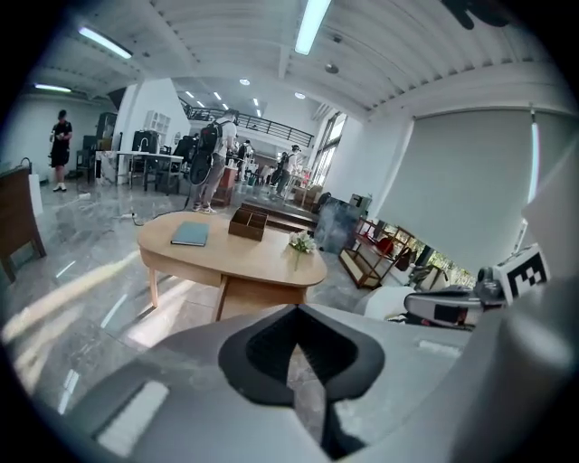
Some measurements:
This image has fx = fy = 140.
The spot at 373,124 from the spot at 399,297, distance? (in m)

The spot at 399,297 lies at a distance from the spot at 373,124 of about 2.9 m.

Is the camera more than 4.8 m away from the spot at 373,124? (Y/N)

N.

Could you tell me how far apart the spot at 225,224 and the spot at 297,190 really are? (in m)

Measured point to point, the spot at 225,224 and the spot at 297,190 are 3.2 m apart.

